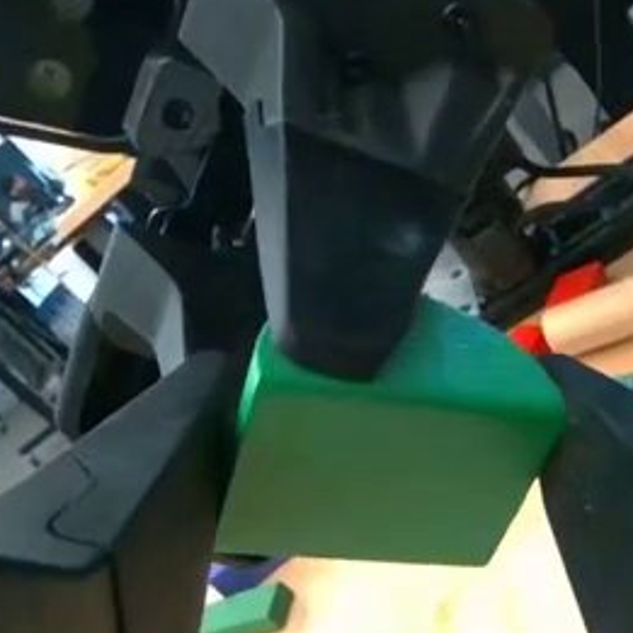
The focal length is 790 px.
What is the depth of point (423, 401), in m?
0.088
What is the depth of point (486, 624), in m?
0.347
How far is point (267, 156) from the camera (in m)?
0.109
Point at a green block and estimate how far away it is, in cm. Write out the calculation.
Location: (386, 474)
Opposite edges: (240, 422), (555, 439)
Size in the image = sqrt((555 - 240)**2 + (439 - 422)**2) = 315 px
Real size ~ 3.7 cm
Distance = focal length * real size / size in the image = 790 * 3.7 / 315 = 9.3 cm
